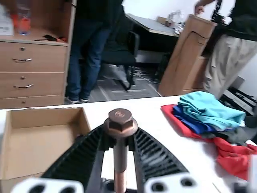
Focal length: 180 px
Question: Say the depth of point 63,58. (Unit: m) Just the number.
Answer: 1.16

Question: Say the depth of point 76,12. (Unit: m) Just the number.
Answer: 1.20

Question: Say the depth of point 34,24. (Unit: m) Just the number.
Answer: 1.21

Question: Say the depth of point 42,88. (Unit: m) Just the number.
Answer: 1.22

